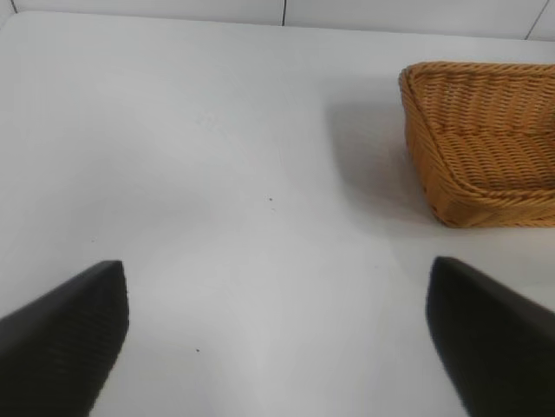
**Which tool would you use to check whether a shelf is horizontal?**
A spirit level

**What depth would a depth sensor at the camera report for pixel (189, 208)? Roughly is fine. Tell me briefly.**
It's roughly 44 cm from the lens.

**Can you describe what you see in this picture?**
A brown woven basket sits at the right of a mostly bare white surface with a few small dark specks, and two dark, blurry gripper fingers show at the bottom corners.

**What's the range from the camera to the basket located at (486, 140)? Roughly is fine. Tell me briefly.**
Looks like 53 cm.

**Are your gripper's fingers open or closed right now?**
My gripper is open, with a wide gap between its two fingers.

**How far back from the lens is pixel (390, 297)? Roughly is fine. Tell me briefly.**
Roughly 39 cm.

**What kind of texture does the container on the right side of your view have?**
A woven, wicker-like texture

